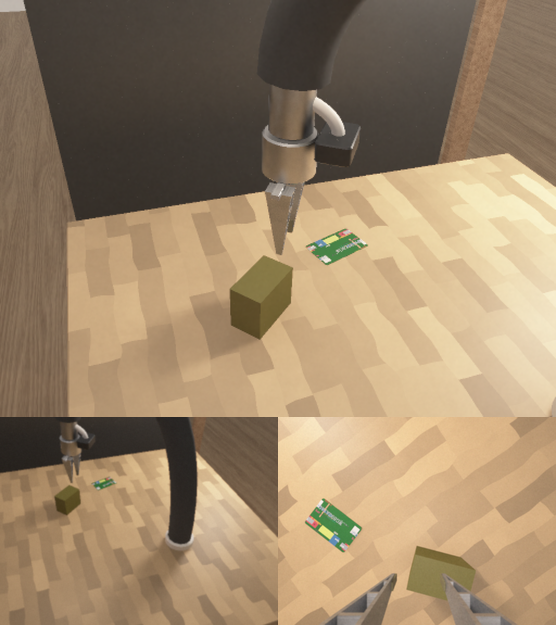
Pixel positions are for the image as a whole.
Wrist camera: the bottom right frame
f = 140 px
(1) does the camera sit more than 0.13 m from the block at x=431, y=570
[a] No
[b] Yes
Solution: b
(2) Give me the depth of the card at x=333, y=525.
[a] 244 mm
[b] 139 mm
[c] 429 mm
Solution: a
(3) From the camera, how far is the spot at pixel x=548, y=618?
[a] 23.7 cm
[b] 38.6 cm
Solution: a
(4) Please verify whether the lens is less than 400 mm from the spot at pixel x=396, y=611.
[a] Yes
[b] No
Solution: a
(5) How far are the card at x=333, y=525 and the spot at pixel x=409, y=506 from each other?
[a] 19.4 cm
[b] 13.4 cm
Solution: b
